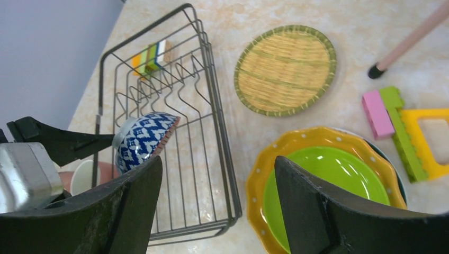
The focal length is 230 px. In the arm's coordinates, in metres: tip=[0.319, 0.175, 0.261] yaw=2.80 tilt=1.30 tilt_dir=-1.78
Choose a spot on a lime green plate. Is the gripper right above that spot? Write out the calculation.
Lime green plate: pixel (331, 163)
Where the gripper would land: (290, 196)
Offset right in the image ≈ 0.066 m
Offset up in the image ≈ 0.036 m
Image right, in the arm's axes = (cos(yaw), sin(yaw)) = (cos(2.80), sin(2.80)) = (-0.942, 0.335)
Image up, in the arm's axes = (-sin(yaw), cos(yaw)) = (-0.335, -0.942)
Move = offset right * image right + offset up * image up = 0.066 * (-0.942, 0.335) + 0.036 * (-0.335, -0.942) = (-0.074, -0.012) m
Goal = tip + move = (0.319, 0.175) + (-0.074, -0.012) = (0.245, 0.163) m
Length of the move = sqrt((-0.074)^2 + (-0.012)^2) = 0.075 m
Lined up (within 0.02 m)? 0.075 >= 0.02, so no
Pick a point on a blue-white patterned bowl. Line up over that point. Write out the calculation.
Blue-white patterned bowl: pixel (141, 138)
Where the gripper would land: (290, 196)
Offset right in the image ≈ -0.130 m
Offset up in the image ≈ 0.053 m
Image right, in the arm's axes = (cos(yaw), sin(yaw)) = (cos(2.80), sin(2.80)) = (-0.942, 0.335)
Image up, in the arm's axes = (-sin(yaw), cos(yaw)) = (-0.335, -0.942)
Move = offset right * image right + offset up * image up = -0.130 * (-0.942, 0.335) + 0.053 * (-0.335, -0.942) = (0.105, -0.093) m
Goal = tip + move = (0.319, 0.175) + (0.105, -0.093) = (0.424, 0.082) m
Length of the move = sqrt(0.105^2 + (-0.093)^2) = 0.140 m
Lined up before moving (within 0.02 m)? 0.140 >= 0.02, so no
